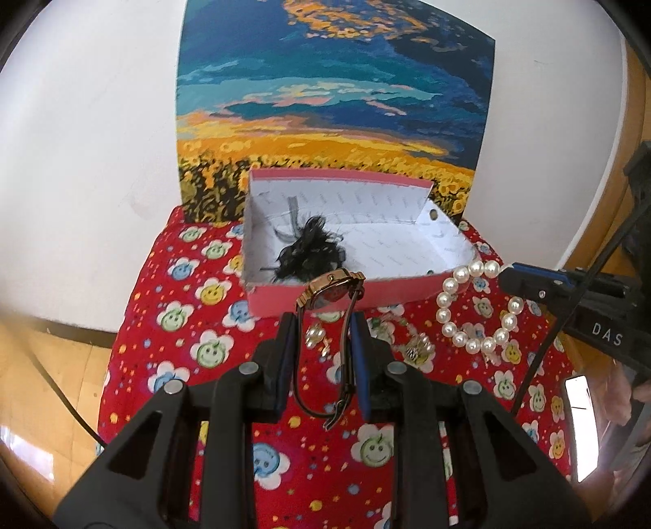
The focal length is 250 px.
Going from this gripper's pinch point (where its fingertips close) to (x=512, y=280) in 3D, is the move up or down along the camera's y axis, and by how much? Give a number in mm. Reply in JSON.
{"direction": "up", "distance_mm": 20}

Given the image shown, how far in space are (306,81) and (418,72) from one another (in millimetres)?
166

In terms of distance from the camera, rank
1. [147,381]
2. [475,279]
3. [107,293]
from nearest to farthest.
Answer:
[147,381] < [475,279] < [107,293]

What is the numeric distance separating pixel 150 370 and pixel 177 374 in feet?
0.095

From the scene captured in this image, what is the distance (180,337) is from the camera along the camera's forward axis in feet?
0.670

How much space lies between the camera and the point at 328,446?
0.152m

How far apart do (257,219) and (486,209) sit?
19.86 inches

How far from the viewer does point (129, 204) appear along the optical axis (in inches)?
14.17

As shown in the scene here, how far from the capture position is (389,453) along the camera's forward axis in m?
0.148

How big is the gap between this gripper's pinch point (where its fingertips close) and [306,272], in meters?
0.131

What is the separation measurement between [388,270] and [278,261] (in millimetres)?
138

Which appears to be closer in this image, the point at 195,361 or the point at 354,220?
the point at 195,361

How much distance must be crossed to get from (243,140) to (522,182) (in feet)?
2.063

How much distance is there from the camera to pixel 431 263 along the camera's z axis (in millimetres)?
332

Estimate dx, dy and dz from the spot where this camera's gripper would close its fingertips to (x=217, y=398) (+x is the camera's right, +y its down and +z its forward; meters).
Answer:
(-0.029, 0.005, -0.072)

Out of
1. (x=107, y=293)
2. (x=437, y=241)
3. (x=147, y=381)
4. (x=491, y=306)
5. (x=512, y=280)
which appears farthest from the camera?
(x=107, y=293)

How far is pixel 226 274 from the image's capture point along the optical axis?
27.6 cm

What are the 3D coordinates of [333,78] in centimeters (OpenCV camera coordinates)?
(1.6, -23.9, 26.8)

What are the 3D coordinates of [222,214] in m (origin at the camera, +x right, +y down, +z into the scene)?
(-0.149, -0.068, 0.352)

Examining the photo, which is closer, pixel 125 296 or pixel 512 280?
pixel 512 280

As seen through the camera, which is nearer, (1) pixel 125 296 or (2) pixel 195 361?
(2) pixel 195 361

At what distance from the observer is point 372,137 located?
1.062ft

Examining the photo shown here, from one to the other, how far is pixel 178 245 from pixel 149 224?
0.165 m

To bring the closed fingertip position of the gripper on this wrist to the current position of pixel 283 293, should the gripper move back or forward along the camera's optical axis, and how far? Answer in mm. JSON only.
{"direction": "forward", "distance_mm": 86}

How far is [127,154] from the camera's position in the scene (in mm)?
304

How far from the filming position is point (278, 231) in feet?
1.142

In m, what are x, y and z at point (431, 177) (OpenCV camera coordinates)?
(0.183, -0.136, 0.373)
